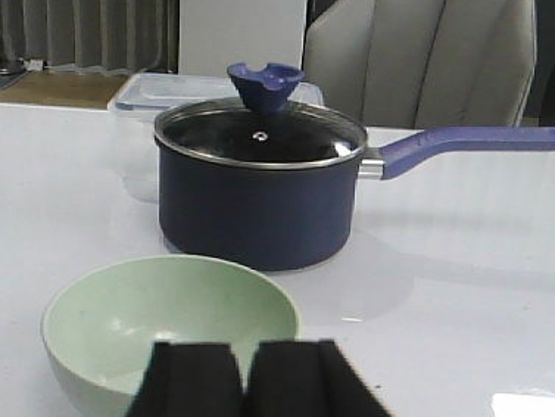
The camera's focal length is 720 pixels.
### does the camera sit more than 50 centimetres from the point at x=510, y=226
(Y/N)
Y

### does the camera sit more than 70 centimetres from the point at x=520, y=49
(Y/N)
Y

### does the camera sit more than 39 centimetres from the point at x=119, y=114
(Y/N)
Y

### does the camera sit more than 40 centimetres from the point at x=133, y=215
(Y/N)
Y

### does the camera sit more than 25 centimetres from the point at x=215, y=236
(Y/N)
Y

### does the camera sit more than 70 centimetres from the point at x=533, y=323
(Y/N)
N

